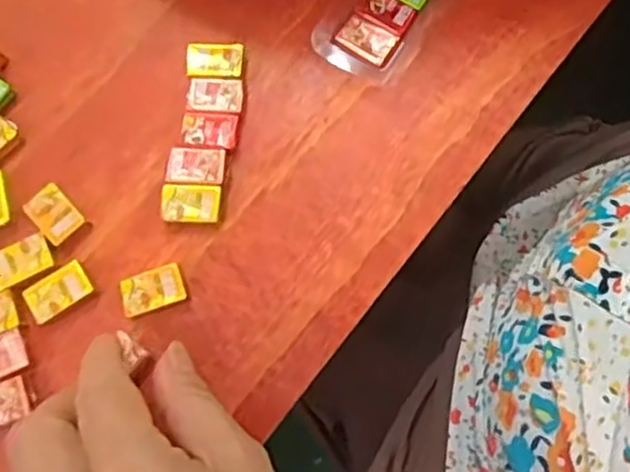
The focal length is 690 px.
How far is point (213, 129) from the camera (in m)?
0.313
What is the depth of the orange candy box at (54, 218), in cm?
30.4
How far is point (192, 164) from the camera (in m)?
0.308
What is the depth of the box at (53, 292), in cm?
29.4
